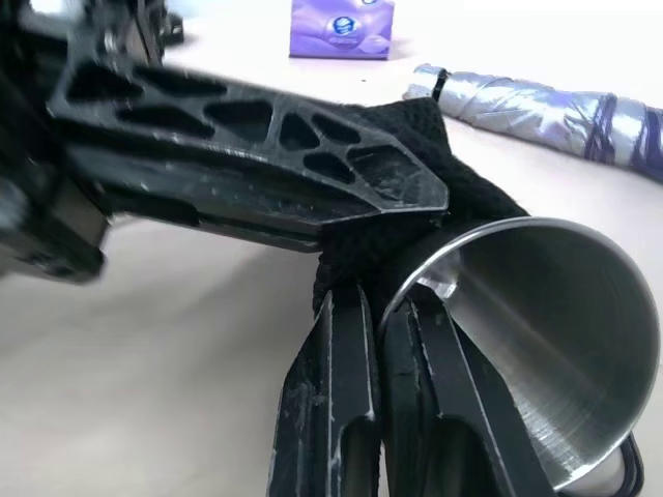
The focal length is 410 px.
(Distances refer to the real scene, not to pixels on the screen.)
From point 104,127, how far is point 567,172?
0.295 metres

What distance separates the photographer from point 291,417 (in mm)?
61

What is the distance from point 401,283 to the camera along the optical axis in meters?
0.074

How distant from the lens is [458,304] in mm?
129

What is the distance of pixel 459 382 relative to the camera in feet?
0.202

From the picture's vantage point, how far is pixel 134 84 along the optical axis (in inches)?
2.98

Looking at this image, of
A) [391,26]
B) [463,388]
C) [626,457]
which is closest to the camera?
[463,388]

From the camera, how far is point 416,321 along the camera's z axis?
7.2 cm

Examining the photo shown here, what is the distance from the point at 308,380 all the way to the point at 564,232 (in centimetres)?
5.8

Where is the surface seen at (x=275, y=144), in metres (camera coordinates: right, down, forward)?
(-0.010, -0.019, 0.076)

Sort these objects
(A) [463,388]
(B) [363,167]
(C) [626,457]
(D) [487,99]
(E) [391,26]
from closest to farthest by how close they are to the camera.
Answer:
(A) [463,388], (B) [363,167], (C) [626,457], (D) [487,99], (E) [391,26]

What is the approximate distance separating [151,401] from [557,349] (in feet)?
0.422

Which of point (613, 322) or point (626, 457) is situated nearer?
point (613, 322)

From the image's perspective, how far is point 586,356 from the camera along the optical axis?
3.83 inches

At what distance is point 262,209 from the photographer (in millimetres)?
76

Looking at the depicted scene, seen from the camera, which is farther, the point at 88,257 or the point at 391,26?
the point at 391,26

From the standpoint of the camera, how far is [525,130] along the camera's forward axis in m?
0.290

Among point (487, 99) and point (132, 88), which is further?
point (487, 99)

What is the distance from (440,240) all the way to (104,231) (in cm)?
7.2

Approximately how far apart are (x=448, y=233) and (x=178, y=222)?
5.3 centimetres

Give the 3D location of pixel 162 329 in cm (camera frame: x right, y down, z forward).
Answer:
(-6.6, 3.3, 16.3)

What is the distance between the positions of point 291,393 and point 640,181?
310 mm

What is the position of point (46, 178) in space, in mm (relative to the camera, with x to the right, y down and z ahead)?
(-51, -13, 73)
